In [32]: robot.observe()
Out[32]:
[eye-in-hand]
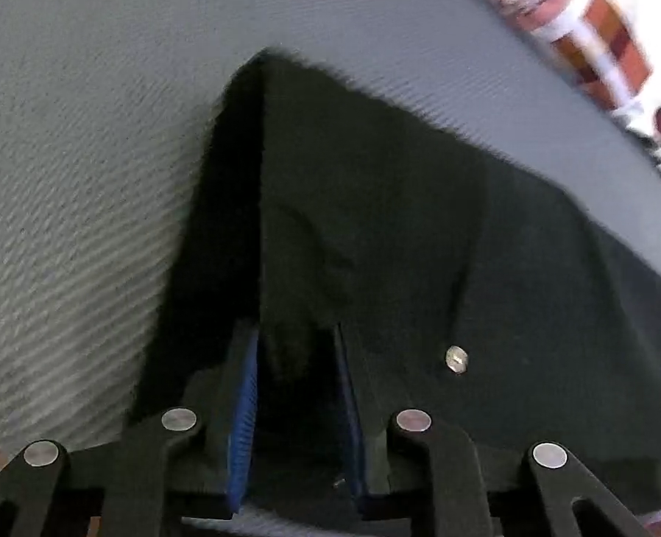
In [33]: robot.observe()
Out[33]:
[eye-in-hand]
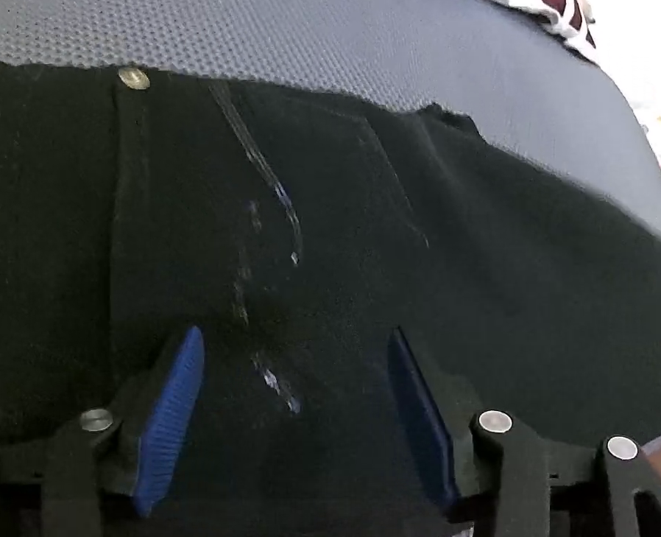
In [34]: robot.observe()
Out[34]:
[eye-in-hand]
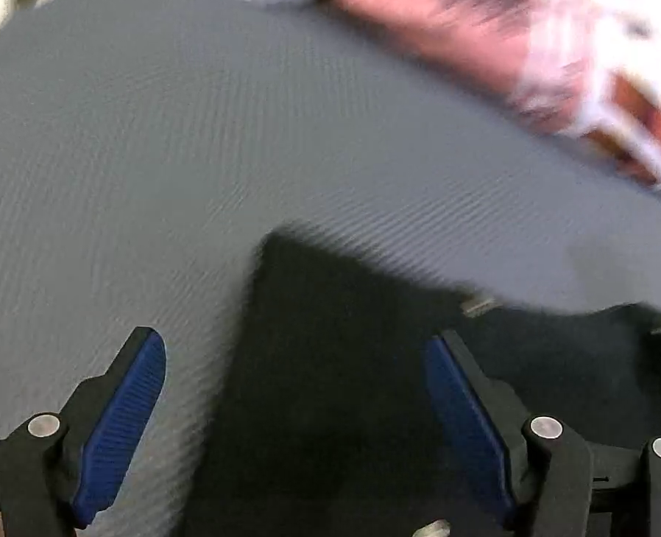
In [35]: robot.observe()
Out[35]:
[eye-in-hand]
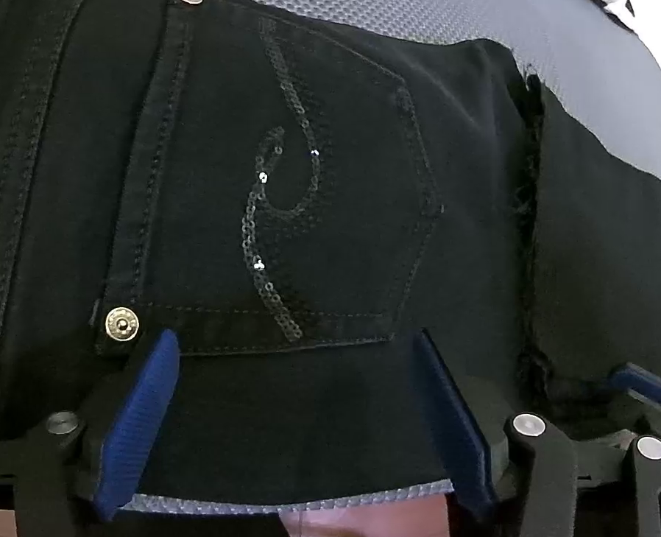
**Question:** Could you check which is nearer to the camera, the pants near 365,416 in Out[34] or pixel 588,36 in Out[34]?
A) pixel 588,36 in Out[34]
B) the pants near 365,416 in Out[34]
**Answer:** B) the pants near 365,416 in Out[34]

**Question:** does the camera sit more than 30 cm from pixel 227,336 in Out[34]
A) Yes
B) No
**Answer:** B) No

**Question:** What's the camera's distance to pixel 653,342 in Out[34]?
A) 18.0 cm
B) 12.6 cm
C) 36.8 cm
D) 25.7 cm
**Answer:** D) 25.7 cm

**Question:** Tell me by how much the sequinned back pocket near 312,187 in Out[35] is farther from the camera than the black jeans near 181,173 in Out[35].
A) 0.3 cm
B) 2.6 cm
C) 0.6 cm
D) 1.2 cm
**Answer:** B) 2.6 cm

